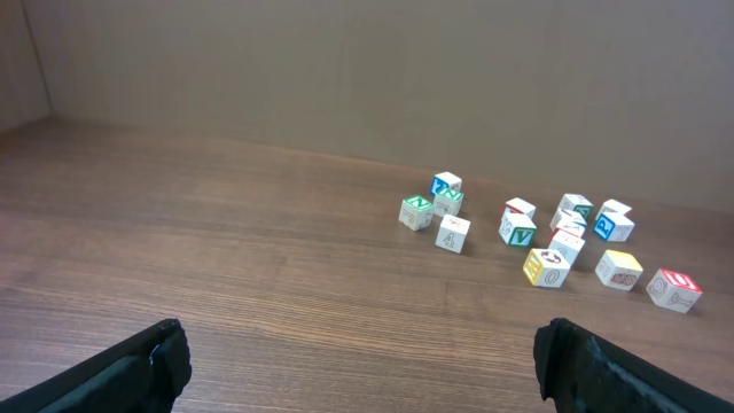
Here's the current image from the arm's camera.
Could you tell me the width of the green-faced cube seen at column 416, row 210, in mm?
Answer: ~39 millimetres
